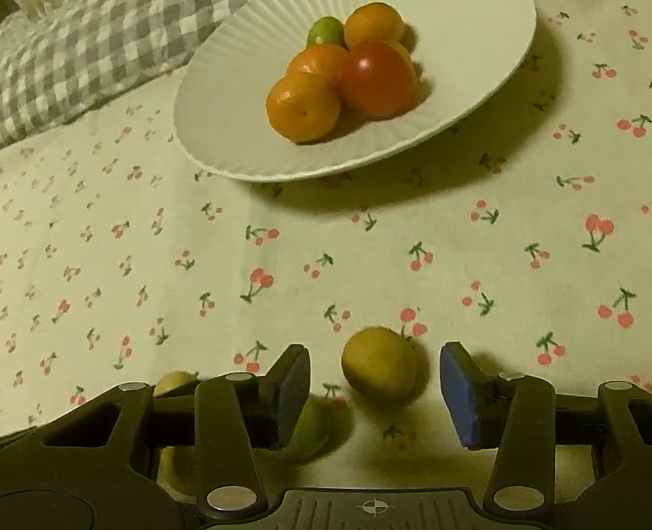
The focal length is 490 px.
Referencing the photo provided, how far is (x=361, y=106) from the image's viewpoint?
227mm

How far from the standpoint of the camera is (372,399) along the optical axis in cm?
17.5

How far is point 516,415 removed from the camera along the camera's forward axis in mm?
79

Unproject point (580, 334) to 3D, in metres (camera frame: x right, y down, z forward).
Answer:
(0.091, 0.026, 0.159)

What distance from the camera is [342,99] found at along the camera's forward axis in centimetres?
22.9

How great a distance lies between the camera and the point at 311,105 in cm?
22.1

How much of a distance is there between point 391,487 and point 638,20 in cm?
29.0

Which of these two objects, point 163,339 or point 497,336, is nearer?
point 497,336

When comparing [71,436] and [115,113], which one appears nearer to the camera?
[71,436]

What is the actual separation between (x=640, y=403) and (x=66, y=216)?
0.370m

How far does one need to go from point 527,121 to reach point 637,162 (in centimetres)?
6.0

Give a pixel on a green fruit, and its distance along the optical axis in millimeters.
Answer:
(312, 429), 168 millimeters

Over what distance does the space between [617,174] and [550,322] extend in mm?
78

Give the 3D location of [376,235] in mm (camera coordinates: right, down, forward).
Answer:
(22, -13, 218)

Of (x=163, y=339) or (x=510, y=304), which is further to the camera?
(x=163, y=339)

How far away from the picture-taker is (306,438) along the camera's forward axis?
167mm

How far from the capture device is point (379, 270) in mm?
209

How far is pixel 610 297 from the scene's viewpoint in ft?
0.527

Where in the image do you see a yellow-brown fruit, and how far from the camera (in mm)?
(380,363), 169 mm
